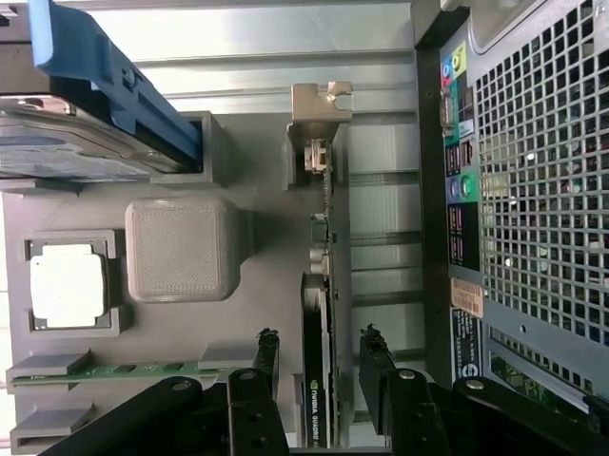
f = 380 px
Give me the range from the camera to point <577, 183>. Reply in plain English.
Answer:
It's roughly 12.7 cm from the lens.
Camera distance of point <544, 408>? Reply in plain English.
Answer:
It's 8.7 cm away.
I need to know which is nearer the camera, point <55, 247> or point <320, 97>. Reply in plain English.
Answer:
Point <320, 97> is closest.
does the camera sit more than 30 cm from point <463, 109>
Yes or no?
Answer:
No
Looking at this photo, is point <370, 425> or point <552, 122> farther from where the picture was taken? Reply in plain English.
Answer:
Point <370, 425> is further away.
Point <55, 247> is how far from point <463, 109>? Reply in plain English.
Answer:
~24.7 cm
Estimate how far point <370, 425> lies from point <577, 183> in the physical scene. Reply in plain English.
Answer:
Around 20.0 cm.
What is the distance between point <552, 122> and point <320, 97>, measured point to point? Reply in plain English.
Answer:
It comes to 9.0 cm.
